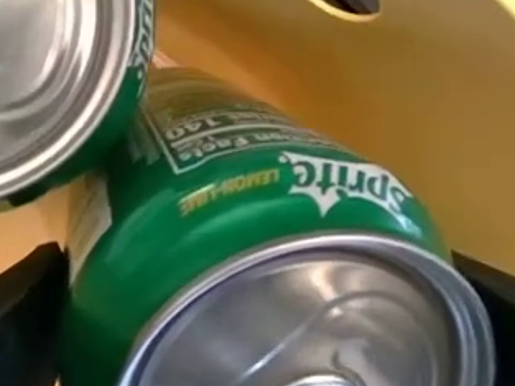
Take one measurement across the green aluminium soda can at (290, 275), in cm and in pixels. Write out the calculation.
Actual span ≈ 5.8 cm
Edge pixels: (69, 275), (461, 275)
Span in the image = 461 − 69 = 392 px
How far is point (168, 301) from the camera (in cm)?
7.0
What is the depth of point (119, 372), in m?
0.071
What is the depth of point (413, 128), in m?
0.139
